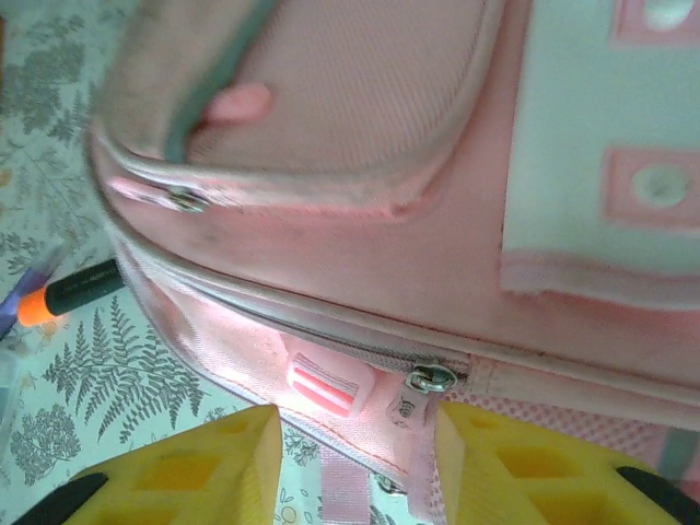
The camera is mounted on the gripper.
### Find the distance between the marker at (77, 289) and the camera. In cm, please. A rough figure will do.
32

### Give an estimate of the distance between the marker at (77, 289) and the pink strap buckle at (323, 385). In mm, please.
255

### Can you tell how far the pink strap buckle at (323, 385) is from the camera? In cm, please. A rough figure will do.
16

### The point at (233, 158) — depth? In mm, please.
141

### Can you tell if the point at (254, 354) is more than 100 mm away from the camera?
Yes

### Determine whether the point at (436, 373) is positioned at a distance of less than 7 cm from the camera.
No

